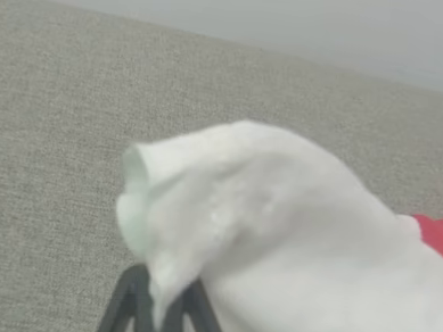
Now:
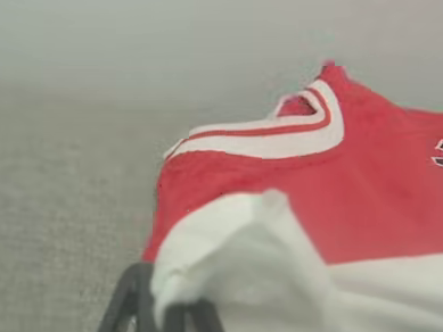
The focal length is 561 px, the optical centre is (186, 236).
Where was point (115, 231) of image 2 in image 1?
[80, 63]
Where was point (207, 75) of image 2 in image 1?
[178, 7]
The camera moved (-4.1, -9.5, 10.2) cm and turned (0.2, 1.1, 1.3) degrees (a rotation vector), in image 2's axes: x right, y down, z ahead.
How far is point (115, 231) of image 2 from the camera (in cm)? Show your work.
Match in image 1: (80, 63)
Lens distortion: small
With the camera's turn undone = (80, 63) rotated by (-0.2, -1.1, -1.3) degrees = (65, 67)
Disparity in y = 67 - 231 = -164 px
Pixels from centre = 67 - 236 = -169 px
Depth = (focal length * move down - pixels from centre * move ahead) / disparity = (561 * (-9.5) - (-169) * 10.2) / (-164) = (-5329.5 - (-1723.8)) / (-164) = -3605.7 / (-164) = 22.0 cm
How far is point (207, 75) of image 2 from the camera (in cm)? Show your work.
Match in image 1: (178, 7)
Lens distortion: small
With the camera's turn undone = (178, 7) rotated by (-0.2, -1.1, -1.3) degrees = (162, 10)
Disparity in y = 10 - 75 = -65 px
Pixels from centre = 10 - 236 = -226 px
Depth = (focal length * move down - pixels from centre * move ahead) / disparity = (561 * (-9.5) - (-226) * 10.2) / (-65) = (-5329.5 - (-2305.2)) / (-65) = -3024.3 / (-65) = 46.5 cm
